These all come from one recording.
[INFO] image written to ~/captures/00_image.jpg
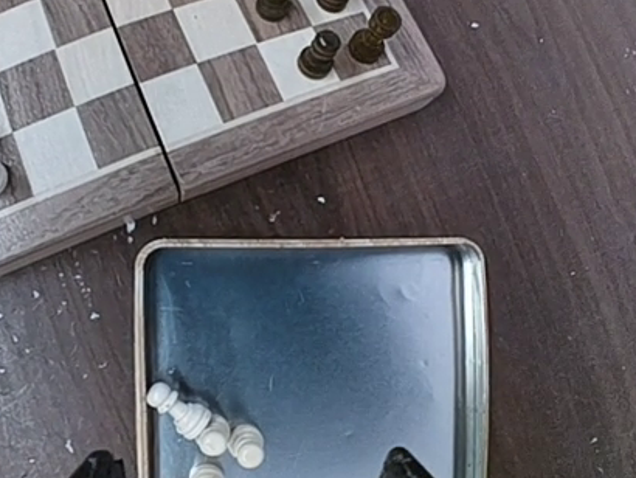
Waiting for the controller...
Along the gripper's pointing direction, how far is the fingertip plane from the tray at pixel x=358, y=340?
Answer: About 13.1 cm, forward only.
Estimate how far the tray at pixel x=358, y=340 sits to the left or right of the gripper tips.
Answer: 5.4 cm to the right, more or less.
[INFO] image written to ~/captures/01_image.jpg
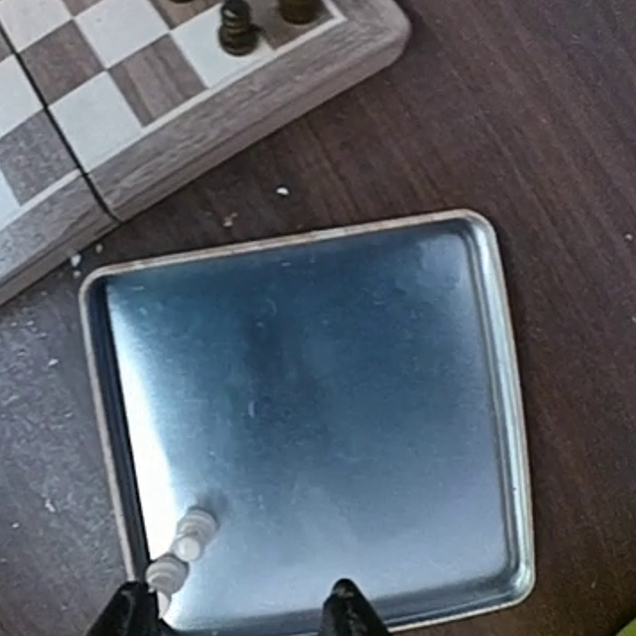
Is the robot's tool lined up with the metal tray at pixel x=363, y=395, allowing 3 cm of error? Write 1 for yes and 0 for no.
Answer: 0
